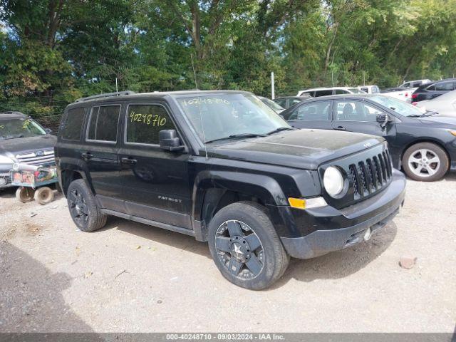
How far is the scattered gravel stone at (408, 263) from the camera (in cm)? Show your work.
Opposite edges: (398, 263), (416, 263)
True size ≈ 17.1 cm
Apparent size = 416 - 398 = 18 px
Focal length ≈ 380 px
Distance from the camera = focal length × true size / apparent size = 380 × 17.1 / 18 = 361.0 cm
